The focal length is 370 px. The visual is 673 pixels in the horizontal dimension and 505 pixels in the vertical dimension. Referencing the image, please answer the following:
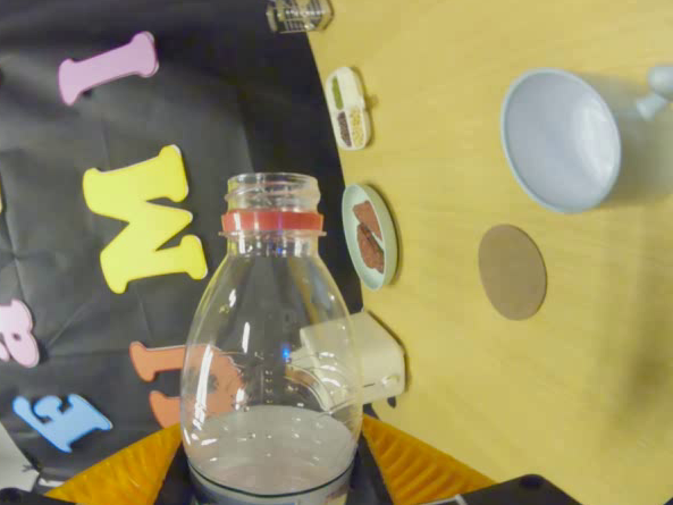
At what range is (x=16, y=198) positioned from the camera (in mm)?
733

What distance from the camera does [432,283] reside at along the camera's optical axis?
1.758ft

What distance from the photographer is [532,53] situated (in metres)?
0.239

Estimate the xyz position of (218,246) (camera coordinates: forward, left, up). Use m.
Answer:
(0.833, 0.272, 0.017)

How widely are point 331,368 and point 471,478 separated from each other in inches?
2.31

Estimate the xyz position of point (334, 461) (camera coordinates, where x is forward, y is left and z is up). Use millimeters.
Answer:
(94, -2, -70)

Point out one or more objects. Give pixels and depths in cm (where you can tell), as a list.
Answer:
- bottle (271, 394): 9.0 cm
- pale wooden table (620, 394)
- coaster (513, 271): 35.1 cm
- cup (579, 140)
- tabletop (641, 326)

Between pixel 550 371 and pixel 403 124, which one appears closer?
pixel 550 371

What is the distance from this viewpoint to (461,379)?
1.559 ft

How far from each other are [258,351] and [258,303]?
0.047ft

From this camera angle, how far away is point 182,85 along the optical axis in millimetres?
755

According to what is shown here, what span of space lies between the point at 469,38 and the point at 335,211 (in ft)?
1.895

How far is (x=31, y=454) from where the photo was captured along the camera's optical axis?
83.8cm

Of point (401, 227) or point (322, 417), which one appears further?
point (401, 227)

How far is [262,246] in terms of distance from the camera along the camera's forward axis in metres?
0.100

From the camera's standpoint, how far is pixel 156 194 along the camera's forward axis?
2.606 feet

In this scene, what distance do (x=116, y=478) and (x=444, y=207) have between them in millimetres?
465

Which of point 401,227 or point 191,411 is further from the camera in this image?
point 401,227
